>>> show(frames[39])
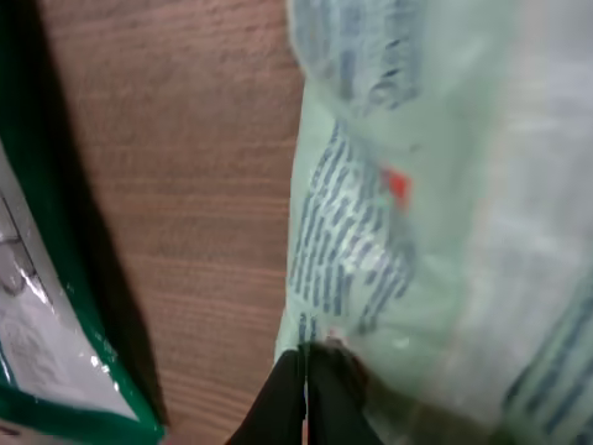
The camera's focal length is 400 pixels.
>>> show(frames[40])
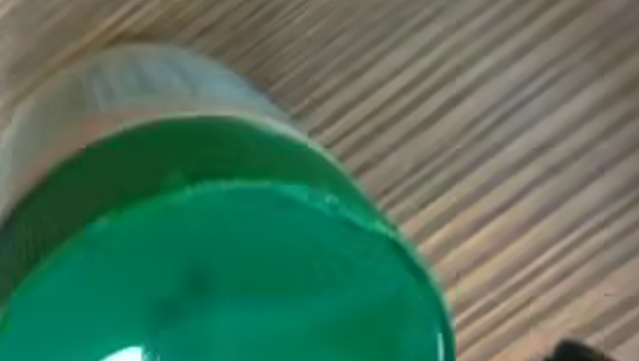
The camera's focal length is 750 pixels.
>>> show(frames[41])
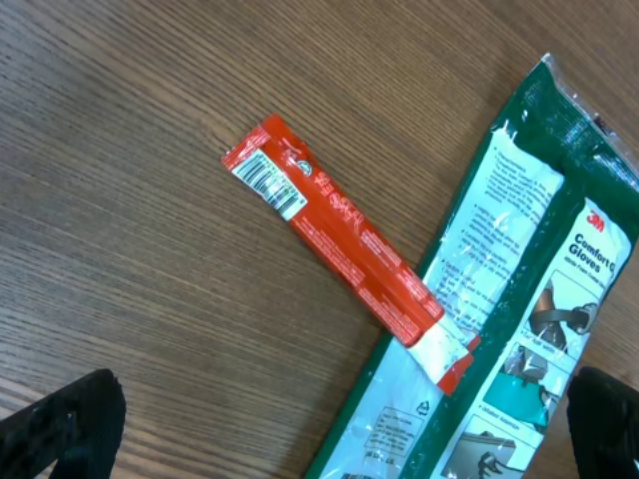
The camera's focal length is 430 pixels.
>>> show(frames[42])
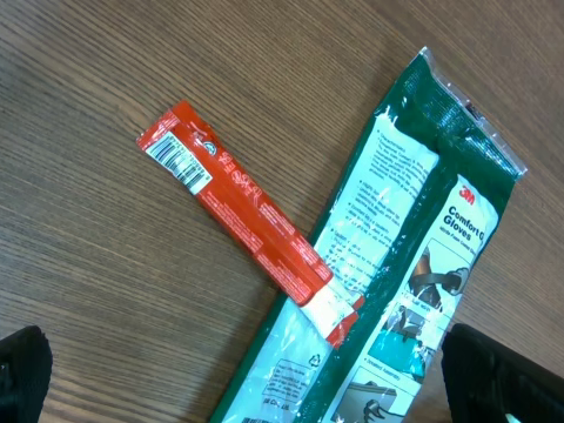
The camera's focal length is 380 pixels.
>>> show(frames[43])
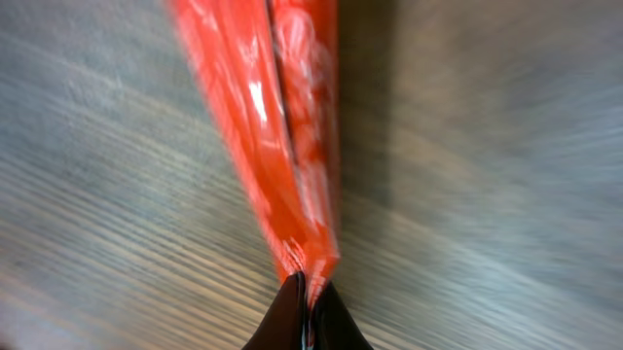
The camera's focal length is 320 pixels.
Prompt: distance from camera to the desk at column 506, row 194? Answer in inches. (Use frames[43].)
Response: 2.9 inches

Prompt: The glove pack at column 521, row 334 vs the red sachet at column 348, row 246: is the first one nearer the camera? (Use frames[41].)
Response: Nope

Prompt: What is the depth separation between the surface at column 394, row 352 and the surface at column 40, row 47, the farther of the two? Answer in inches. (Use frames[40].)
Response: 2.0 inches

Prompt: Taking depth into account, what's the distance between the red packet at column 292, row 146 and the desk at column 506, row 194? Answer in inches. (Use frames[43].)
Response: 2.0 inches

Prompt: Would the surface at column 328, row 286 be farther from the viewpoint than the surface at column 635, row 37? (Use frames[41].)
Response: Nope

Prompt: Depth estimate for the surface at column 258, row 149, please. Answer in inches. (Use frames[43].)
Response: 3.1 inches

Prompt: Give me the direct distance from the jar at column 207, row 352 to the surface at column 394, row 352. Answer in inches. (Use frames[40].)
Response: 1.0 inches

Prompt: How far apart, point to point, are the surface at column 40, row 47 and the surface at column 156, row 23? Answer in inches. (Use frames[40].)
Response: 1.0 inches

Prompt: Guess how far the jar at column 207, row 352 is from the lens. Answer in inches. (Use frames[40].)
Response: 3.6 inches

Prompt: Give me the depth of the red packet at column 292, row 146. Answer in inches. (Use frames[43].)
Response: 2.9 inches

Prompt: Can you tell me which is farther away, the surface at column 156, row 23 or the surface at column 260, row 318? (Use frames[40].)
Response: The surface at column 156, row 23

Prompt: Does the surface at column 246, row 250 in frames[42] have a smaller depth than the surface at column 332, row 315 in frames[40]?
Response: Nope

